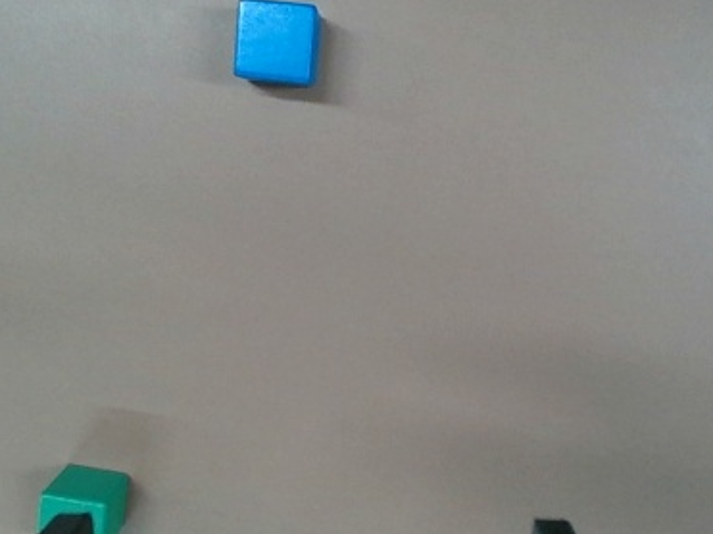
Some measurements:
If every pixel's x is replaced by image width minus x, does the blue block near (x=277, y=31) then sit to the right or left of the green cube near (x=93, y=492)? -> Left.
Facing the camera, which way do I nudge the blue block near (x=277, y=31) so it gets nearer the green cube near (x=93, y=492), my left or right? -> Right.
